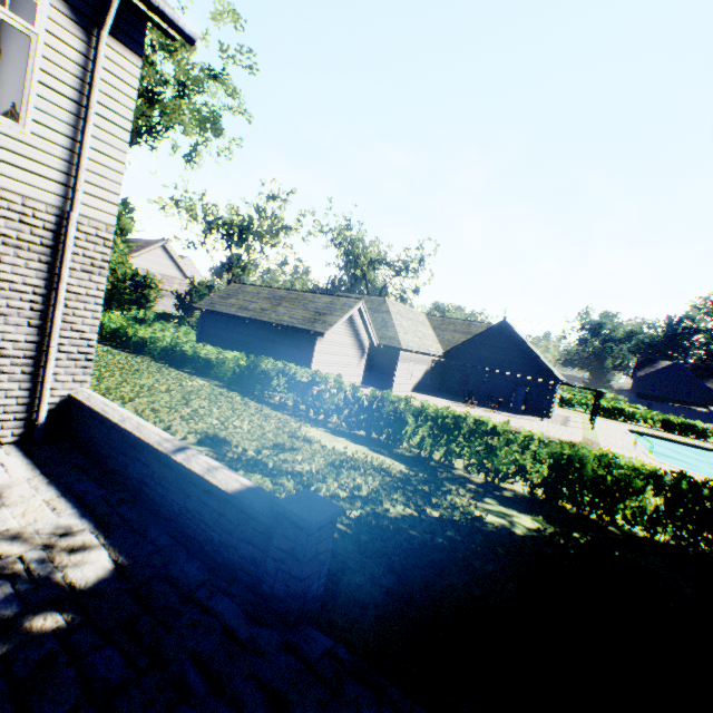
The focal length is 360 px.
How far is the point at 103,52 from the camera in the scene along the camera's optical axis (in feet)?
16.8

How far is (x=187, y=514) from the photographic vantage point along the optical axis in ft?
12.8

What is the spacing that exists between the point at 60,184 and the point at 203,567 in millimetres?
5556

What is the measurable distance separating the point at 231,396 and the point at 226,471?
1066 centimetres

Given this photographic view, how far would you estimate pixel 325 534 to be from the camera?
3.17 meters

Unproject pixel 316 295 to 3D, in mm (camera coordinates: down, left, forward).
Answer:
(-3702, 2411, 21734)

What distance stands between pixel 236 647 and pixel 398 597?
5.63 feet

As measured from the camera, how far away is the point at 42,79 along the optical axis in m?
4.77

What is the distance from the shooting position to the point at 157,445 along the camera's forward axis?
4.30 meters

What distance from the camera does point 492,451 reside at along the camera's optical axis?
10.4 m

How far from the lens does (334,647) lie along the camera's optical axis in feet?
9.58

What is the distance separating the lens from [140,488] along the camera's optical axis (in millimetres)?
4445

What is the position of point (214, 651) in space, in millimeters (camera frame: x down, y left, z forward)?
(2220, 1070, 2686)

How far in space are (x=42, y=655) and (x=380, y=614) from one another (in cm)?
262

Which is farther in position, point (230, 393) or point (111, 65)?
point (230, 393)

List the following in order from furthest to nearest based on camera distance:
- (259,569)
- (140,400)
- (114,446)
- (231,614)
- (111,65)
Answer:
(140,400), (111,65), (114,446), (259,569), (231,614)

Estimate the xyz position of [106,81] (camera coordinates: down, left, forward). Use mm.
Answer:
(-4107, 3741, 5332)

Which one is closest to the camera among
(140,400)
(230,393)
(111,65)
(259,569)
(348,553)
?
(259,569)

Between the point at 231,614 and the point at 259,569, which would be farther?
the point at 259,569

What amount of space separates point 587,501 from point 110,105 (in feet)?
42.2

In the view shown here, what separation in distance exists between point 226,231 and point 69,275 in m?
33.5

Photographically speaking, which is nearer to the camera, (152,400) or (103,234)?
(103,234)

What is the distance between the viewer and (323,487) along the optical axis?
6746 millimetres
